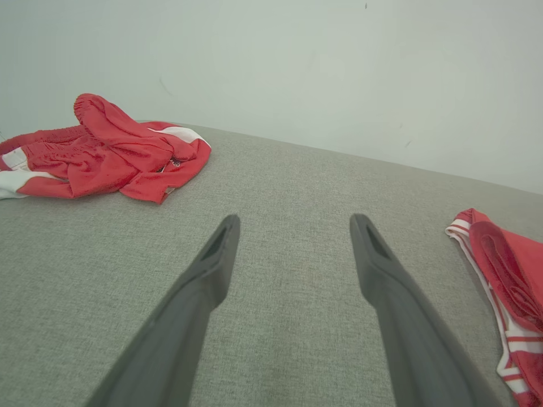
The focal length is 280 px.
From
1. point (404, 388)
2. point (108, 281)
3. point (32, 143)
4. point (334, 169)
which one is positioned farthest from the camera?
point (334, 169)

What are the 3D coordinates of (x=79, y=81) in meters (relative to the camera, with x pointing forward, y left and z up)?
(0.648, 0.437, 0.279)

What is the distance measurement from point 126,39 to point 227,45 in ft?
0.702

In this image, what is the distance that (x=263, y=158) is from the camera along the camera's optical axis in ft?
1.282

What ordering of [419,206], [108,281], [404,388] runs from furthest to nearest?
[419,206] > [108,281] > [404,388]

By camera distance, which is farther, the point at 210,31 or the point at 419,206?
the point at 210,31

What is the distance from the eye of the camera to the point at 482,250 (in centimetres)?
24.4

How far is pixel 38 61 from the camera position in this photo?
0.637 metres

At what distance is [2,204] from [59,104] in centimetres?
54.1

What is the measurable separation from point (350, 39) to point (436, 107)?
0.240 m

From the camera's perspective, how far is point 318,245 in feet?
0.825

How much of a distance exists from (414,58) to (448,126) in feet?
0.571

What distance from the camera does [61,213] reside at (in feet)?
0.843

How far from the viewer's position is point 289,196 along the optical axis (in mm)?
311

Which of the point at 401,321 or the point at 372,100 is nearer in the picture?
the point at 401,321

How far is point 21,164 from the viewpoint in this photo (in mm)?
278

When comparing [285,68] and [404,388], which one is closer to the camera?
[404,388]

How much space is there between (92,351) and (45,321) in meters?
0.041

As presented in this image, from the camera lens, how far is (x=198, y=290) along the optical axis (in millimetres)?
78

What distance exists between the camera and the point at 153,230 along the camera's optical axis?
249 millimetres

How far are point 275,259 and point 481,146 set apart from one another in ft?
2.135

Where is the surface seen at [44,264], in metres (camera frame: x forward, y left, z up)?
(0.213, 0.174, -0.047)

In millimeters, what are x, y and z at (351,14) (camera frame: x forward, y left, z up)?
(526, -155, 366)
